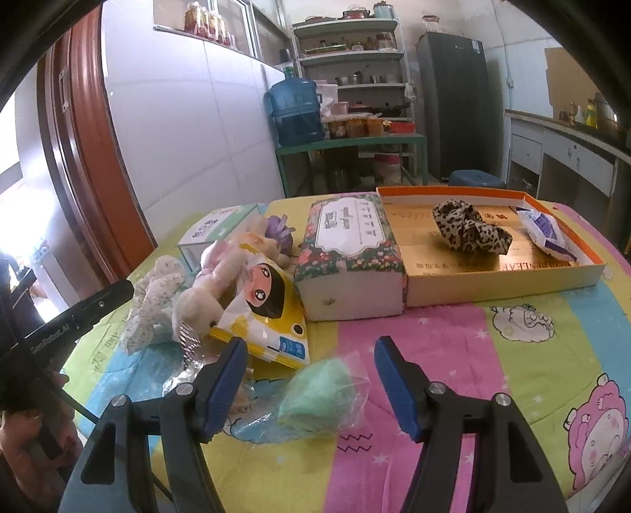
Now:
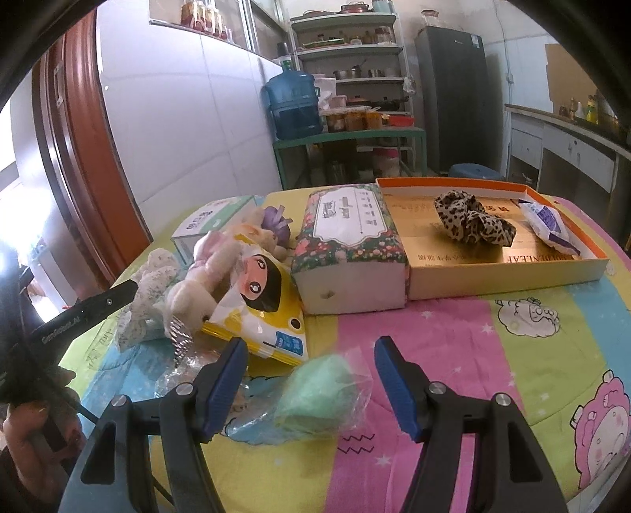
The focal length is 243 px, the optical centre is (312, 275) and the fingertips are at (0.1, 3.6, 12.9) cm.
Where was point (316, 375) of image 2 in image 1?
[316, 378]
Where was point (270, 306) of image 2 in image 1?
[274, 312]
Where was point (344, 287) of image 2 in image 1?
[344, 295]
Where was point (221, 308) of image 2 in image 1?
[227, 314]
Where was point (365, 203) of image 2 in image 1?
[365, 213]
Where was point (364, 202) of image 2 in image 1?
[364, 212]
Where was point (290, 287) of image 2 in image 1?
[293, 294]
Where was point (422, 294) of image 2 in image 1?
[419, 301]
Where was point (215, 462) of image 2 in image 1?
[219, 461]
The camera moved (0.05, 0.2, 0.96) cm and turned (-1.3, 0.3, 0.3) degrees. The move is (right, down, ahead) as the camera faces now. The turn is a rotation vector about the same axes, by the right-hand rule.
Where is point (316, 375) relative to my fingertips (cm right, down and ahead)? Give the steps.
In image 1: (316, 378)
Lens distortion: small
With the camera's turn undone = (316, 378) rotated by (1.3, -0.3, -0.3) degrees = (315, 372)
Parallax in y = 372 - 375 = -3 px, too small to triangulate
Depth by eye ~ 11.5 cm
Right of the camera ~ 0.2 cm
Down from the camera ~ 5.1 cm
From the fingertips = (right, down, depth) - fingertips = (0.2, 5.1, 11.5) - (0.1, 3.6, 12.9) = (0.1, 1.5, -1.4) cm
Between the fingers? yes
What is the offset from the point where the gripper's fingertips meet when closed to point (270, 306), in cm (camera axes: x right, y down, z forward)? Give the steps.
In image 1: (274, 312)
Lens distortion: small
With the camera's turn undone = (274, 312) rotated by (1.3, -0.3, -0.3) degrees = (273, 307)
Parallax in x = 273 - 270 = 3 px, too small to triangulate
Depth by eye ~ 17.1 cm
Right of the camera = (x - centre x) * depth / focal length = (270 - 312) * 17.1 / 243 = -3.0 cm
Down from the camera = (y - centre y) * depth / focal length = (306 - 275) * 17.1 / 243 = 2.2 cm
From the fingertips = (right, down, depth) - fingertips = (-3.0, 2.2, 17.1) - (0.1, 3.6, 12.9) = (-3.1, -1.4, 4.2) cm
Between the fingers? no
